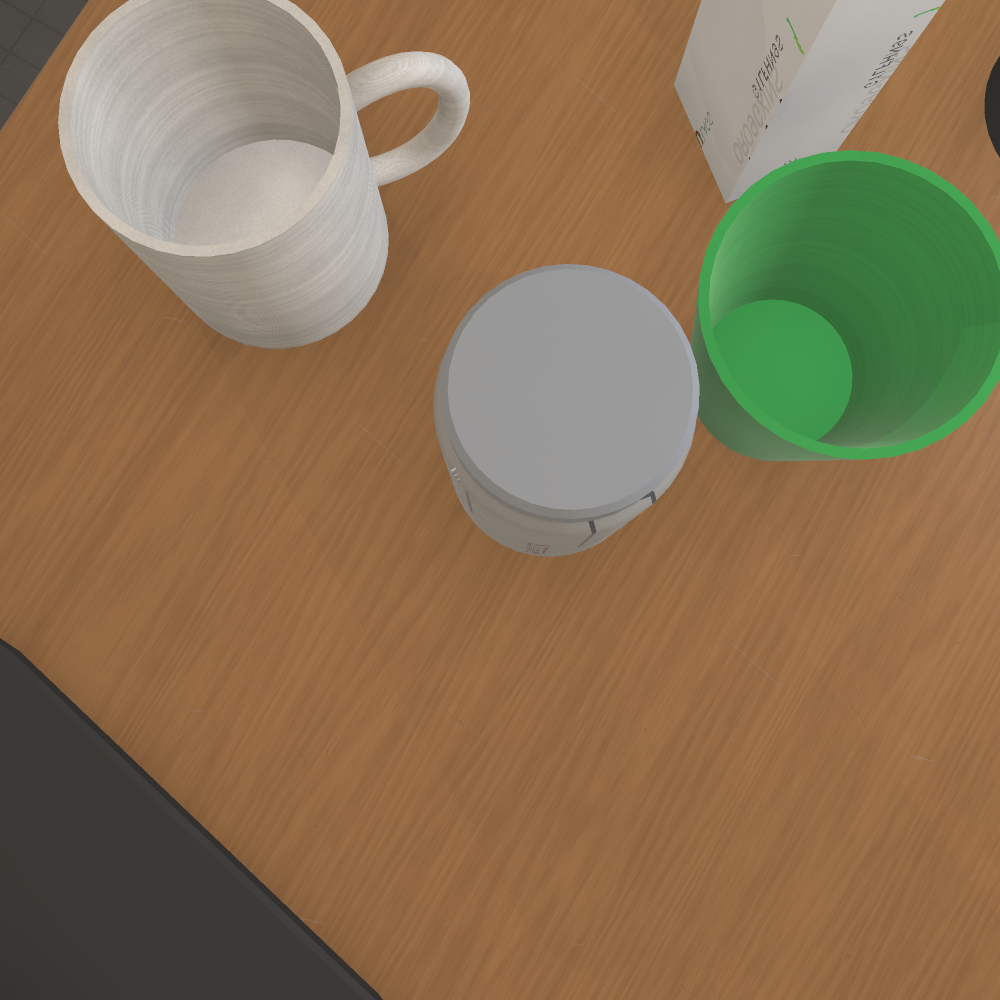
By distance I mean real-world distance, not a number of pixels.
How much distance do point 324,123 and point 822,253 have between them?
0.17 meters

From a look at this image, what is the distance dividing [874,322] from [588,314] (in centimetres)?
14.0

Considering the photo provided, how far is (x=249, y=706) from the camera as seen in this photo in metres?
0.36

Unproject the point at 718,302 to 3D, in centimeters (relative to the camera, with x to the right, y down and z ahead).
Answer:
(7.3, -6.6, 34.6)

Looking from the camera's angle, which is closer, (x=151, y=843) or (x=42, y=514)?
(x=151, y=843)

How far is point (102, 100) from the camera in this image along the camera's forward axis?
0.30 meters

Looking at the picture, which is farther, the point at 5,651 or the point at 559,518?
the point at 5,651

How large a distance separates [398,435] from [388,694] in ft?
0.30

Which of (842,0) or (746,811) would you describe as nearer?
(842,0)

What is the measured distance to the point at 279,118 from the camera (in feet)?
1.18

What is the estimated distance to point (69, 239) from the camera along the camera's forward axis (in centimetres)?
37.7

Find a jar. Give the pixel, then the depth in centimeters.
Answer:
(564, 407), 25.2 centimeters

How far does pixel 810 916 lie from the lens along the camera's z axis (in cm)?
35.0

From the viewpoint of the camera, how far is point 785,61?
29.1cm

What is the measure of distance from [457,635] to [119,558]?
0.12 m

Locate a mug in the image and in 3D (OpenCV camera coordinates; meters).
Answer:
(243, 157), at (-0.093, -0.124, 0.376)

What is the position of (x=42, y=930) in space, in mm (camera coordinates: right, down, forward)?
(-150, 141, 340)

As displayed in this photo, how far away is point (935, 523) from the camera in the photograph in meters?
0.36

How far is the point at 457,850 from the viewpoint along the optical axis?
0.35 m
